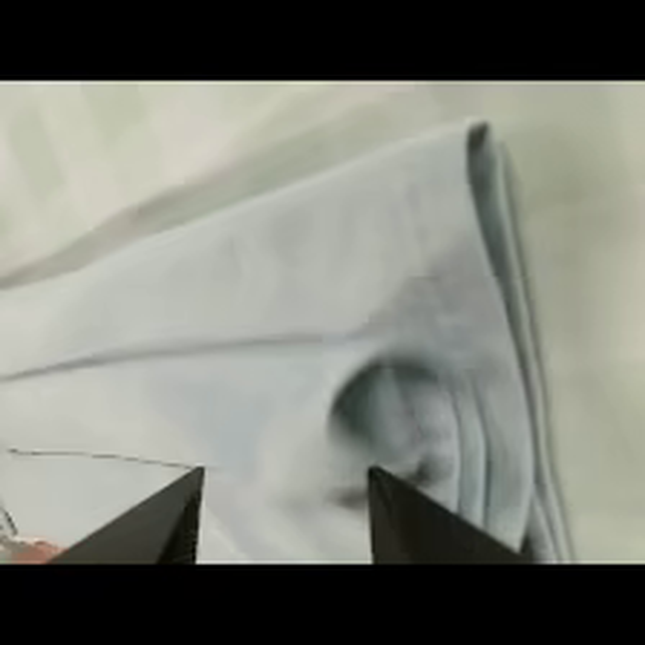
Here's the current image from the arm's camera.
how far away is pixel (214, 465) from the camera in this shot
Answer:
29.7 cm.
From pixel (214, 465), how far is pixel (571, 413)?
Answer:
16.2 cm.
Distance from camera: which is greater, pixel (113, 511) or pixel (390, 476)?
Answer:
Pixel (113, 511).
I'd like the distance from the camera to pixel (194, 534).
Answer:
18.0 cm.
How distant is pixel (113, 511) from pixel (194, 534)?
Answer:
21.2 cm.
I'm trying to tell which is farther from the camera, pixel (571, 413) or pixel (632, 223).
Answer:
Pixel (571, 413).
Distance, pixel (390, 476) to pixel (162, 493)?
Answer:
6.4 cm.
